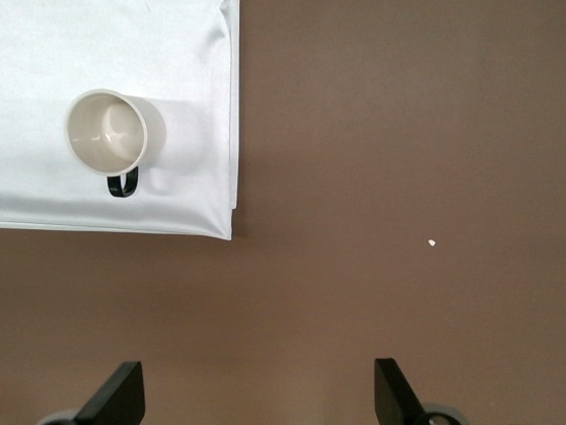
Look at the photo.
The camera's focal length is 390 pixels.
[request] What's the camera depth reading for the white mug at (108, 132) (centimeters)? Leave out the unit.
[reply] 52.3
[request] What's the camera depth reading for the surface at (63, 357) (centimeters)? Leave out the unit.
[reply] 60.6
[request] What's the camera depth reading for the surface at (536, 66) (centimeters)? Leave out the unit.
[reply] 49.4
[request] What's the camera depth reading for the surface at (168, 341) (centimeters)? Leave out the unit.
[reply] 59.6
[request] What's the camera depth reading for the surface at (192, 352) (centimeters)? Leave out the unit.
[reply] 59.9
